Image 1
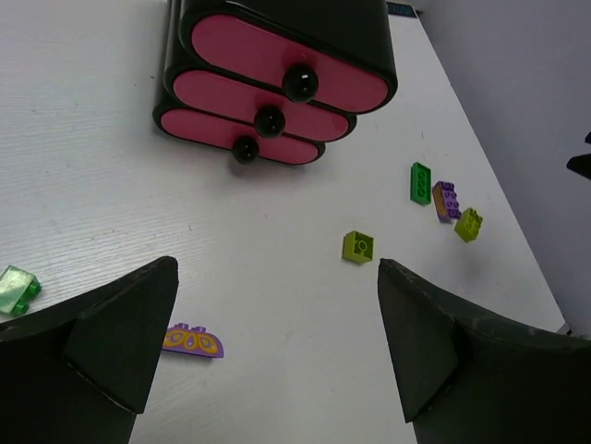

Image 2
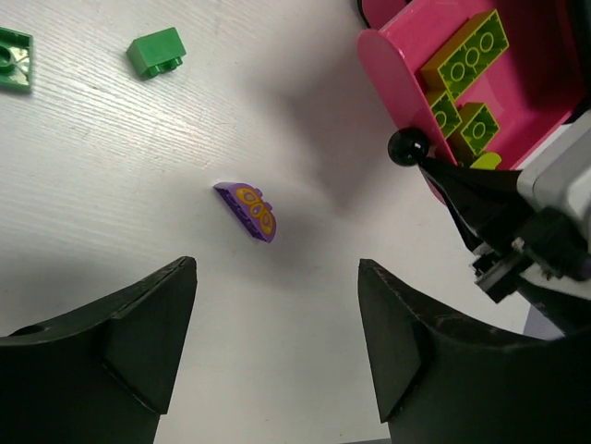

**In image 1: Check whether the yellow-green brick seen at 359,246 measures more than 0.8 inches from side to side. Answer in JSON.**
{"estimate": true}

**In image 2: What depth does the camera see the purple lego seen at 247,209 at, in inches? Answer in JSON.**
{"estimate_in": 12}

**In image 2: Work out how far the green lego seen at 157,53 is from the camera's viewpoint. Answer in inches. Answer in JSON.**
{"estimate_in": 10}

